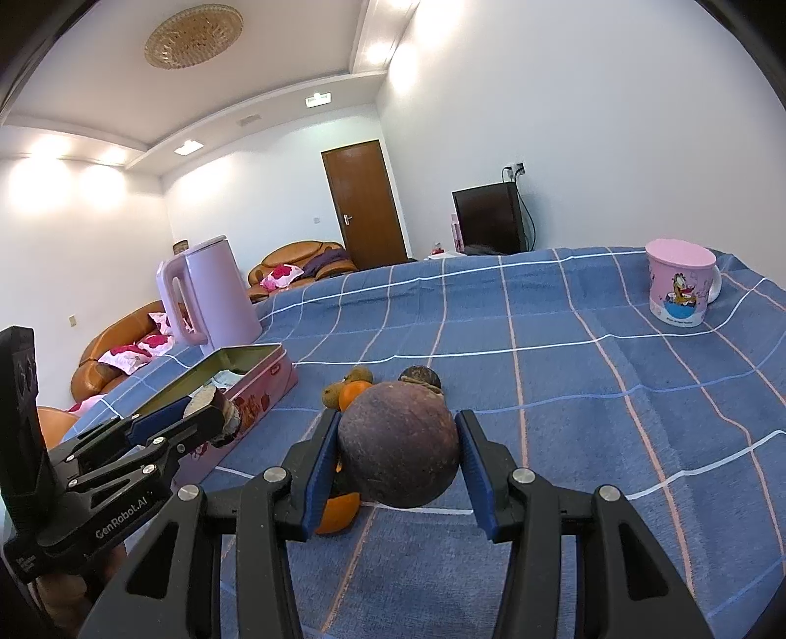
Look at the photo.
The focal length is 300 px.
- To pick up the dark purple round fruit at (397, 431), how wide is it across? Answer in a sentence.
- The dark purple round fruit at (397, 431) is roughly 4.0 cm across.
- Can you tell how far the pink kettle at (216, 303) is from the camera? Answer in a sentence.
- Seen from the camera, the pink kettle at (216, 303) lies at a depth of 47.5 cm.
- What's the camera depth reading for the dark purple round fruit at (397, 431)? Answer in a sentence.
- The dark purple round fruit at (397, 431) has a depth from the camera of 9.3 cm.
